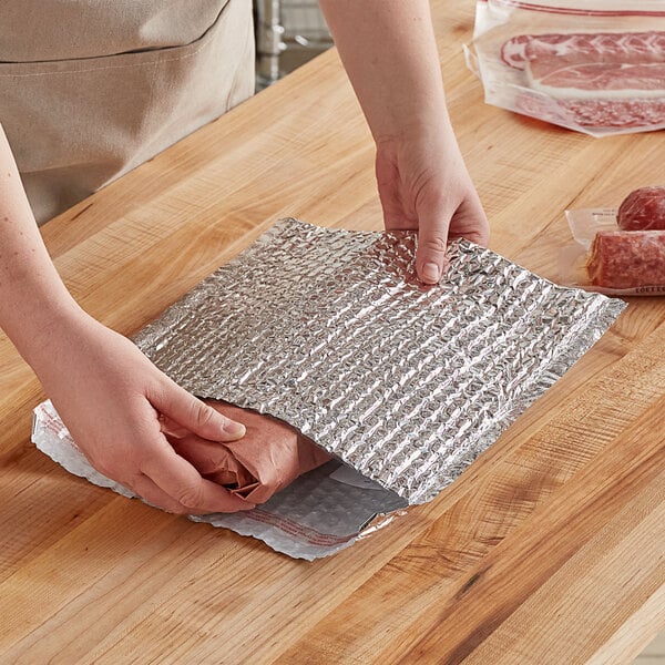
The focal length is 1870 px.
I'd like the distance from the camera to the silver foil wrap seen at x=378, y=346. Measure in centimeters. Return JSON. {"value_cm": 124.1}
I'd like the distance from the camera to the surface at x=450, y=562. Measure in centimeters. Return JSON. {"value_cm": 113.8}
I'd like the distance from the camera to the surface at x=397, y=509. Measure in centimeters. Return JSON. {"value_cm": 117.0}
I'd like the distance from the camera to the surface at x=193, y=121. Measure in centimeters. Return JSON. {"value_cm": 156.4}
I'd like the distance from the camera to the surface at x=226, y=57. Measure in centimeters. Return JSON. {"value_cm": 154.4}
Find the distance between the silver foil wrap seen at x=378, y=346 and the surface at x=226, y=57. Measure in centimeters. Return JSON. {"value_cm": 40.2}
